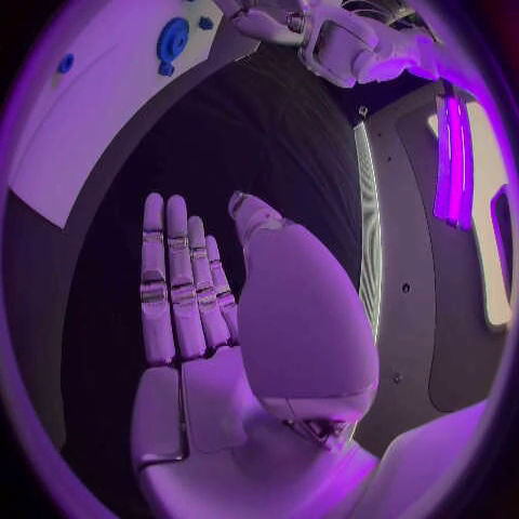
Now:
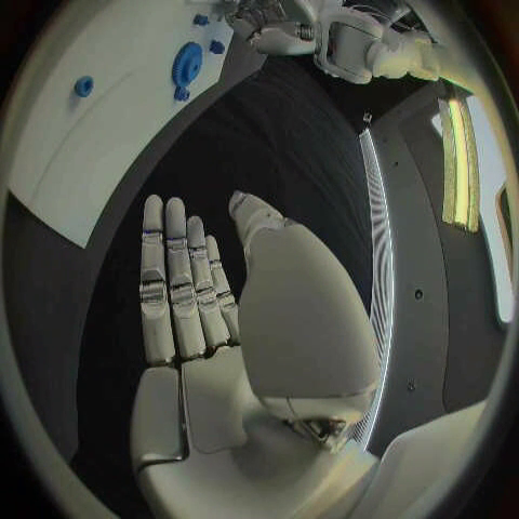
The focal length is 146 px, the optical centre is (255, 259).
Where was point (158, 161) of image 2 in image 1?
[141, 139]
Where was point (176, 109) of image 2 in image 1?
[160, 85]
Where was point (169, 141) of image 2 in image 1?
[153, 118]
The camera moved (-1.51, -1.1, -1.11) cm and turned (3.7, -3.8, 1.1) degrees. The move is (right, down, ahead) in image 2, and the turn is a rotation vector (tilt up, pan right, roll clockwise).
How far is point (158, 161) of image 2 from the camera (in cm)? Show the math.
In image 1: (141, 139)
Lens distortion: too large to triangulate
Depth by eye ≈ 23.9 cm
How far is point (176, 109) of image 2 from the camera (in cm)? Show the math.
In image 1: (160, 85)
Lens distortion: too large to triangulate
Depth by eye ≈ 18.9 cm
